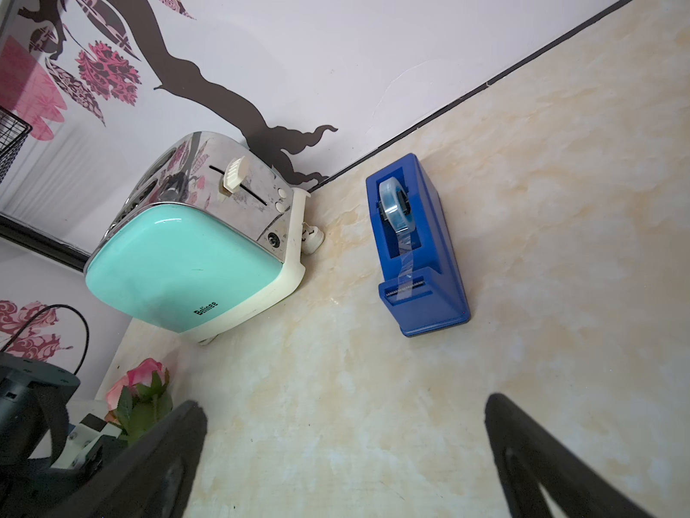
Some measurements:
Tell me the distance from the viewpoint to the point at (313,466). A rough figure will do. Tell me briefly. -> The point at (313,466) sits 27 cm from the camera.
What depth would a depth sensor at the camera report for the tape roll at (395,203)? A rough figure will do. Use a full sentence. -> From where the picture was taken, the tape roll at (395,203) is about 26 cm away.
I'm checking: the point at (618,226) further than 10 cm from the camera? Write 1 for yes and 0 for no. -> 1
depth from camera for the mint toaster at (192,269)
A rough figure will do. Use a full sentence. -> The range from the camera to the mint toaster at (192,269) is 34 cm.
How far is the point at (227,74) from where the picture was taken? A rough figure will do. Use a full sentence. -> The point at (227,74) appears at a camera distance of 42 cm.
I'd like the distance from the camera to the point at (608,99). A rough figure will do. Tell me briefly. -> The point at (608,99) sits 27 cm from the camera.
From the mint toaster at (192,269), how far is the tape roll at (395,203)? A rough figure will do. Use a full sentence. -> The vector from the mint toaster at (192,269) to the tape roll at (395,203) has a length of 25 cm.
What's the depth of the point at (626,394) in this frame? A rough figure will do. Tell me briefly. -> The depth of the point at (626,394) is 18 cm.
